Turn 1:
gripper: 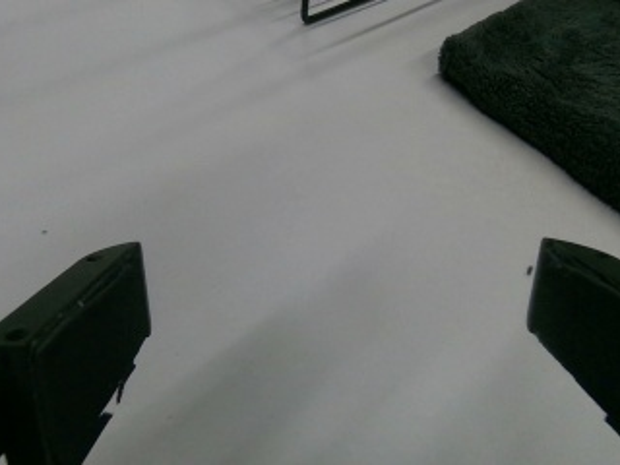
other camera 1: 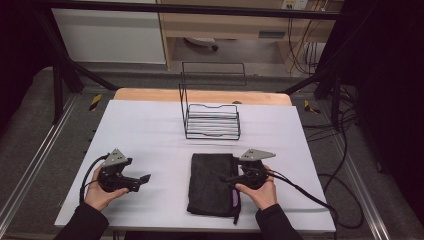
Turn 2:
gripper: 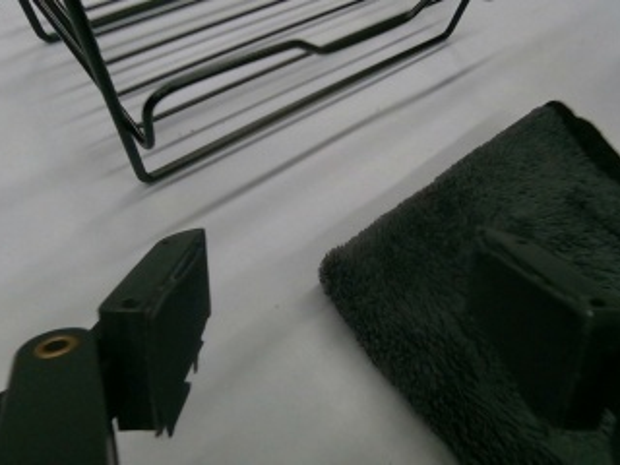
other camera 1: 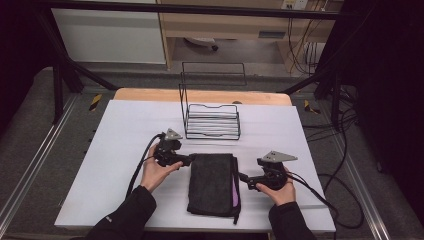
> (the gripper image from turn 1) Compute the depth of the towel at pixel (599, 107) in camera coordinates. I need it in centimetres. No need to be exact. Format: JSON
{"result_cm": 20}
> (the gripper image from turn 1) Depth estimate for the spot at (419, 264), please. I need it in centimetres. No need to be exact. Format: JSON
{"result_cm": 17}
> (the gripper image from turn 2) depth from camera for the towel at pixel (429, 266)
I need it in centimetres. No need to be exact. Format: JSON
{"result_cm": 15}
